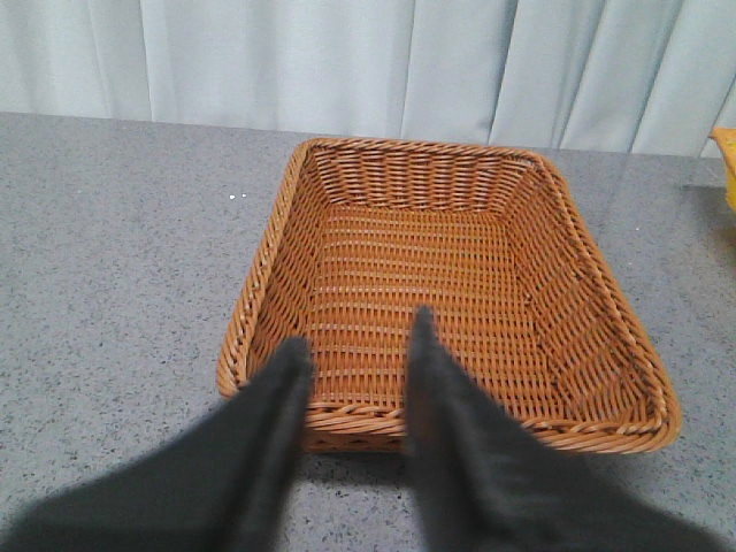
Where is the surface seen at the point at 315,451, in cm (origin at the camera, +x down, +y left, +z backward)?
(11.7, 3.1, -33.0)

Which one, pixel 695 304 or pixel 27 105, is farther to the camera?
pixel 27 105

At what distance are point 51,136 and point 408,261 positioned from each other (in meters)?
0.463

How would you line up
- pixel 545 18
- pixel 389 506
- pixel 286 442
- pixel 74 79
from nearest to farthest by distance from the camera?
pixel 286 442, pixel 389 506, pixel 545 18, pixel 74 79

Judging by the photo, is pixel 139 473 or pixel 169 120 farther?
pixel 169 120

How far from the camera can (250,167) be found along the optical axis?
63.0 centimetres

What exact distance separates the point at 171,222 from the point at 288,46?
0.894 feet

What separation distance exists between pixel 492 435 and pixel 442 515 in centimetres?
1.5

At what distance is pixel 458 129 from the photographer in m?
0.723

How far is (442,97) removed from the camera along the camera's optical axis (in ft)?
2.285

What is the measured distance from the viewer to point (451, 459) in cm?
8.4

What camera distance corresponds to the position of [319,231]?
0.497m

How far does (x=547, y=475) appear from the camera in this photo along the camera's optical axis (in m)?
0.073

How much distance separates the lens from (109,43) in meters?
0.660

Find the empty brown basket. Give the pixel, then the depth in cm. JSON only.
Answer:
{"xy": [597, 432], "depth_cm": 27.7}

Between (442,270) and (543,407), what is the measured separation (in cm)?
14.9

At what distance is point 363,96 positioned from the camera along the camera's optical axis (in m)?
0.701

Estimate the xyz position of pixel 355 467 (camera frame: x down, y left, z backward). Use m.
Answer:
(0.124, 0.007, -0.324)
